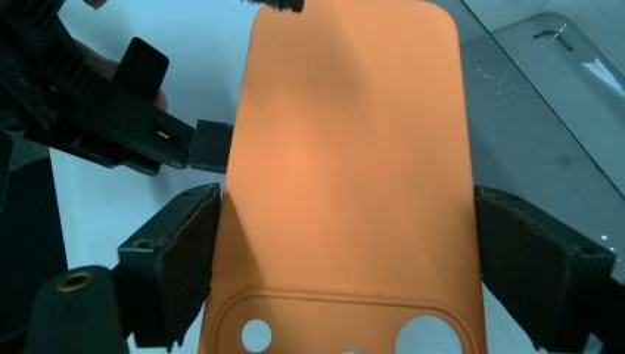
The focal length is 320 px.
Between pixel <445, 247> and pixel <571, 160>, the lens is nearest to pixel <445, 247>.
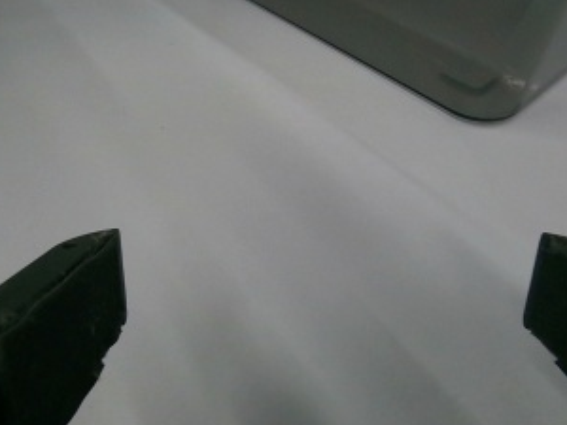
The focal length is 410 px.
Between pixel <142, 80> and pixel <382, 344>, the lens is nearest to pixel <382, 344>.
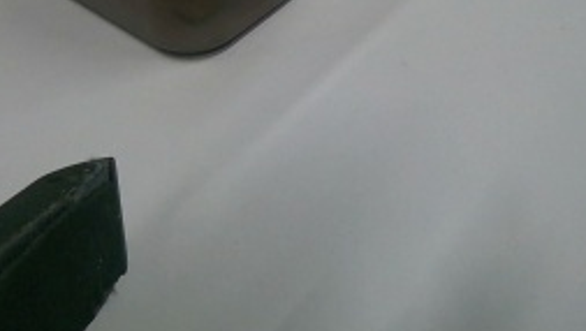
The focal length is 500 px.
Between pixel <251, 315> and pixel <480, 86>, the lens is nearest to pixel <251, 315>.
